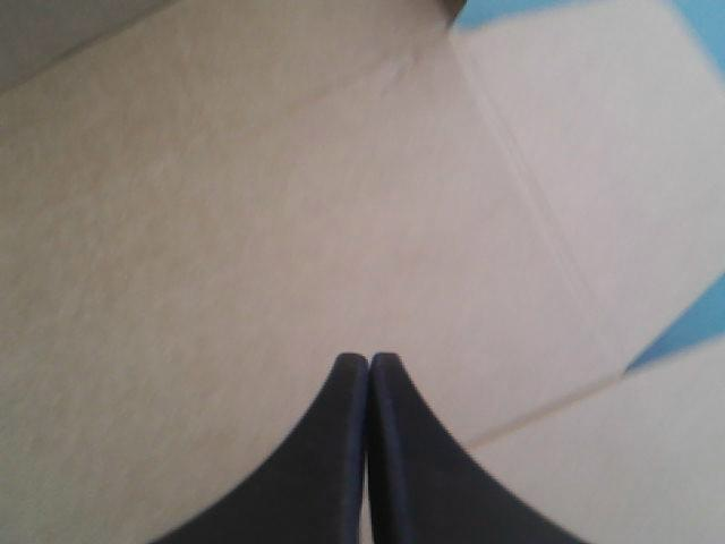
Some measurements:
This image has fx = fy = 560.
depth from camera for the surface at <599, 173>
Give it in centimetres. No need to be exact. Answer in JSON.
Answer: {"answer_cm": 32}
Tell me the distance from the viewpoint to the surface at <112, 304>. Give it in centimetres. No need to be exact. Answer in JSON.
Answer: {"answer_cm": 29}
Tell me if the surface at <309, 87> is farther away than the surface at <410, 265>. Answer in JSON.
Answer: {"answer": true}
